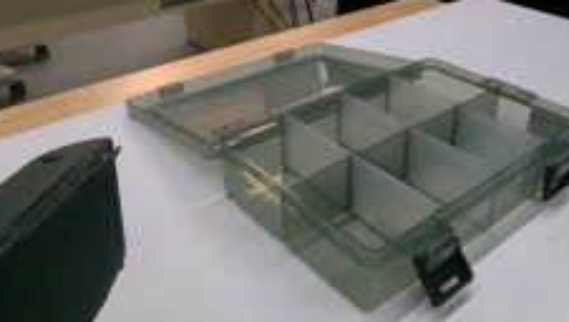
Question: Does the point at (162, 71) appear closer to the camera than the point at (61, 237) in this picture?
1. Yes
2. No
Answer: 2

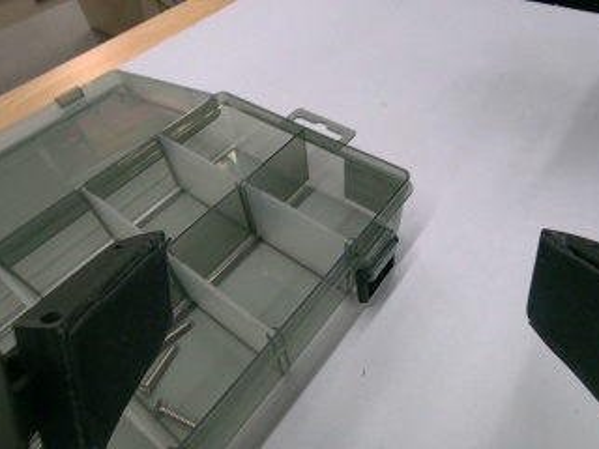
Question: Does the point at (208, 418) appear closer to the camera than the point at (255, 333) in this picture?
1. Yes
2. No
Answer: 1

